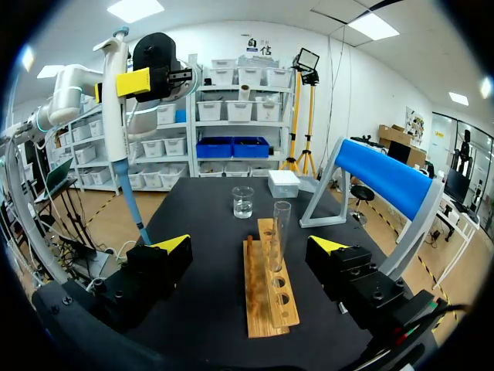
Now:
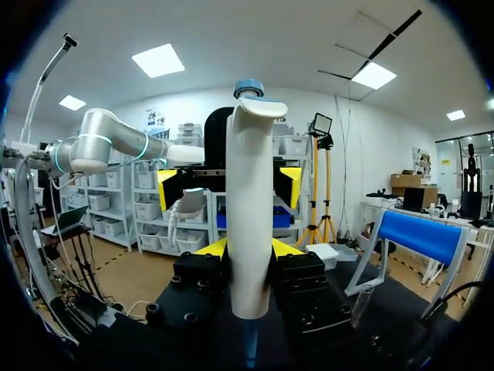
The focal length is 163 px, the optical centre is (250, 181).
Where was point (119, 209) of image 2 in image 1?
[104, 155]
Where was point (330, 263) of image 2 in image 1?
[291, 190]
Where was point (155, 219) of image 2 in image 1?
[138, 157]
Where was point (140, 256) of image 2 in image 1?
[127, 198]
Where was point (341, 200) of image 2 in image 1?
[324, 138]
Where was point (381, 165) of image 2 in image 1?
[370, 113]
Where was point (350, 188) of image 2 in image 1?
[334, 128]
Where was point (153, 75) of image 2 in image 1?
[132, 20]
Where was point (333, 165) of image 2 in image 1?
[317, 102]
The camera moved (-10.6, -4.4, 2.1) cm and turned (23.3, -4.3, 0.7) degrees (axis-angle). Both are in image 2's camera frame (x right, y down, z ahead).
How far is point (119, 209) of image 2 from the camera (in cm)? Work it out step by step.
Same point in image 1: (104, 155)
Lens distortion: too large to triangulate
Depth: about 228.6 cm
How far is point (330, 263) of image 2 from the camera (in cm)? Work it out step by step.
Same point in image 1: (291, 190)
Lens distortion: too large to triangulate
Depth: about 51.0 cm
